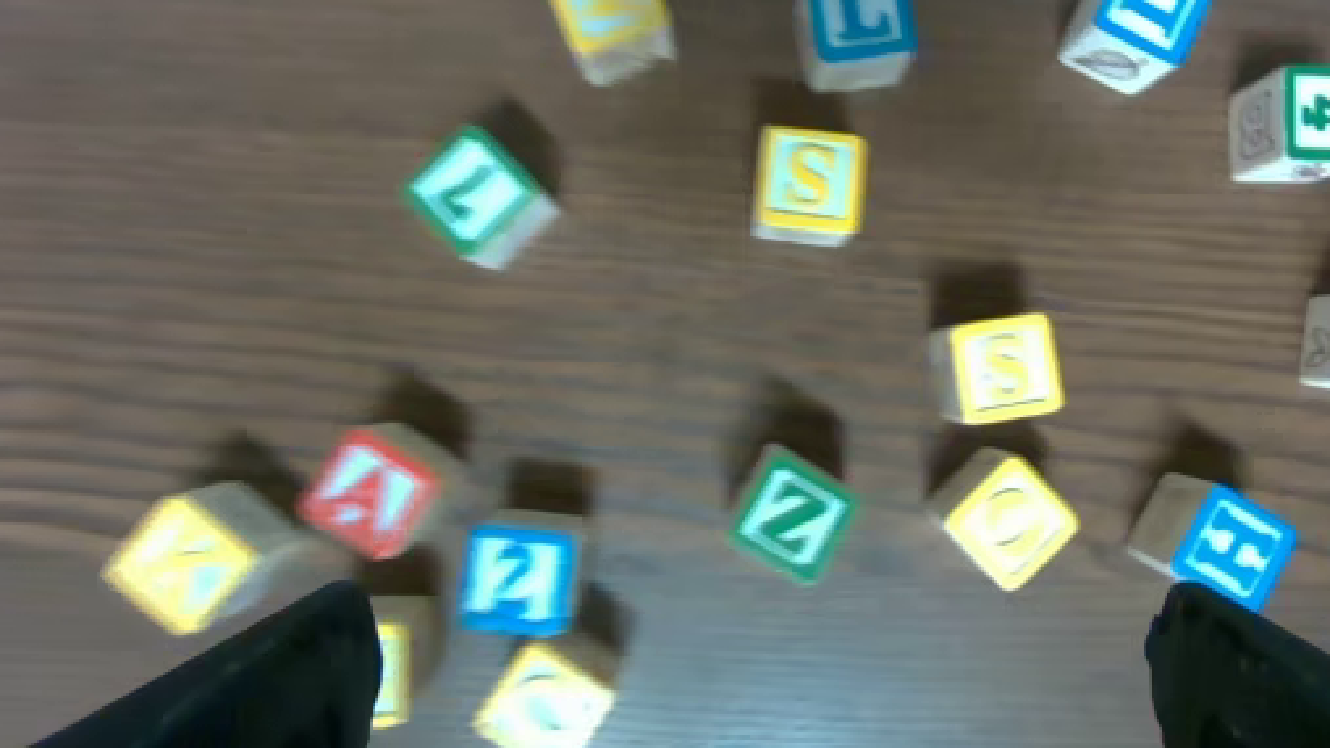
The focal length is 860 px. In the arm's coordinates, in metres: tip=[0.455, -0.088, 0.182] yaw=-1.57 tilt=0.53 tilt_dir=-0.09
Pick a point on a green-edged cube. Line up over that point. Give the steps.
Green-edged cube: pixel (798, 505)
Spot straight below the gripper: (721, 475)
Offset right in the picture ≈ 0.022 m
Offset up in the picture ≈ -0.005 m
Picture right, in the arm's axes = (cos(yaw), sin(yaw)) = (cos(-1.57), sin(-1.57)) = (0.001, -1.000)
Picture up, in the arm's axes = (-sin(yaw), cos(yaw)) = (1.000, 0.001)
Move = offset right · picture right + offset up · picture up = 0.022 · (0.001, -1.000) + (-0.005) · (1.000, 0.001) = (-0.005, -0.022) m
New position = tip + move = (0.455, -0.088) + (-0.005, -0.022) = (0.450, -0.110) m
Length of the move = √((-0.005)² + (-0.022)²) = 0.023 m
Lined up before the move (within 0.02 m)? 0.023 ≥ 0.02, so no
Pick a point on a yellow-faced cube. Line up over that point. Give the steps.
Yellow-faced cube: pixel (811, 161)
Spot straight below the gripper: (721, 475)
Offset right in the picture ≈ 0.025 m
Offset up in the picture ≈ 0.097 m
Picture right, in the arm's axes = (cos(yaw), sin(yaw)) = (cos(-1.57), sin(-1.57)) = (0.001, -1.000)
Picture up, in the arm's axes = (-sin(yaw), cos(yaw)) = (1.000, 0.001)
Move = offset right · picture right + offset up · picture up = 0.025 · (0.001, -1.000) + 0.097 · (1.000, 0.001) = (0.097, -0.025) m
New position = tip + move = (0.455, -0.088) + (0.097, -0.025) = (0.552, -0.113) m
Length of the move = √(0.097² + (-0.025)²) = 0.100 m
Lined up before the move (within 0.02 m)? 0.100 ≥ 0.02, so no
